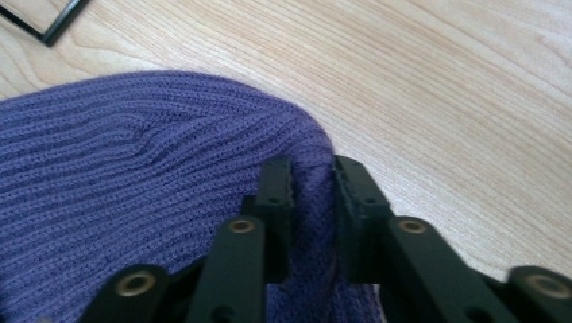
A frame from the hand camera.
From point [201, 105] to the beanie at [135, 195] it is 4.1 cm.
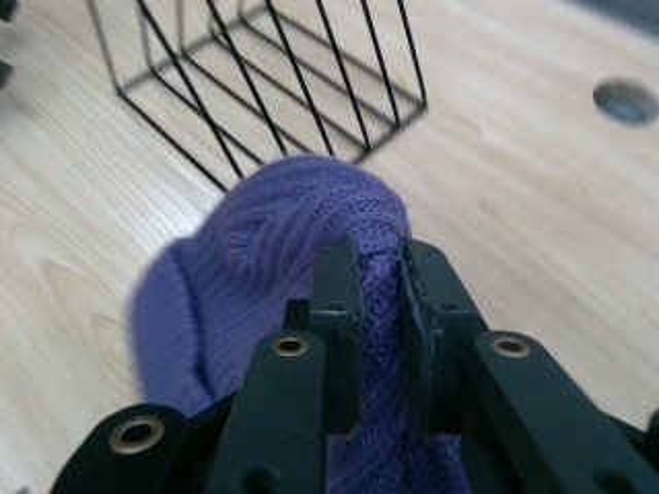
From point [579, 25] to point [13, 248] it is 47.8 cm.
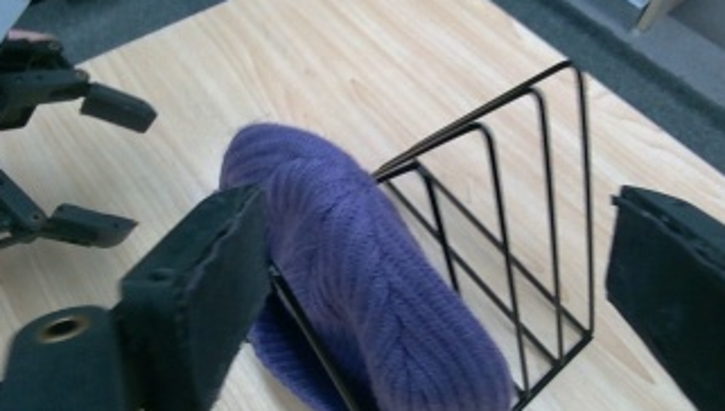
From point [166, 59] to the beanie at [369, 276] it is 37.1 cm.
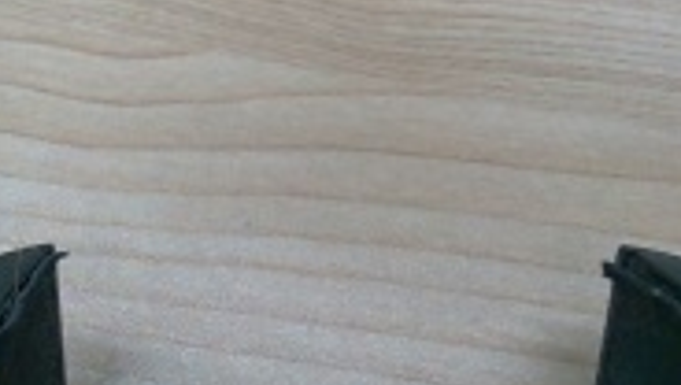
From point [575, 38] to point [668, 246] it is 4.0 cm.
